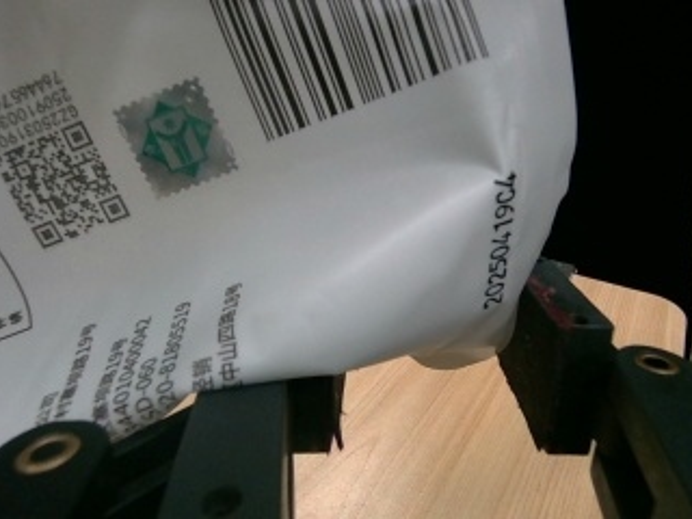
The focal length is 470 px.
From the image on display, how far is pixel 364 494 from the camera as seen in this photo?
0.214 m

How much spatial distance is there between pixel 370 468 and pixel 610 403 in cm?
17.9

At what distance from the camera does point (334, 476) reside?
22.3 centimetres

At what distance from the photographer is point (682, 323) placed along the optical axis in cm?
30.9

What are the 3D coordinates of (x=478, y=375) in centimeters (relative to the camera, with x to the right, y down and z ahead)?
(8.1, 7.0, 27.9)

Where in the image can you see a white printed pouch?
[295, 217]

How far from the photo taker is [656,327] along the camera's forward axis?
30.6cm

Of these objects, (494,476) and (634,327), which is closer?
(494,476)

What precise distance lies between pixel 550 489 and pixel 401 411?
3.23 inches

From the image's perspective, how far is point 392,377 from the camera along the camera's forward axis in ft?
0.918

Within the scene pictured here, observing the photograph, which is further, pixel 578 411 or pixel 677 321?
pixel 677 321

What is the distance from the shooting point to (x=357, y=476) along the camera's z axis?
0.728ft

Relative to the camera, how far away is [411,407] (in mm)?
259

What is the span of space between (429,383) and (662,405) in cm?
22.2

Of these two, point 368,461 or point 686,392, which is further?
point 368,461

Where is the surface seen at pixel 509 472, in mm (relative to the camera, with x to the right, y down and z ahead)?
(79, 102, 220)

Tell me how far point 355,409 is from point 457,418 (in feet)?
0.182

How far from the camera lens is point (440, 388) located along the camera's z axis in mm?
271
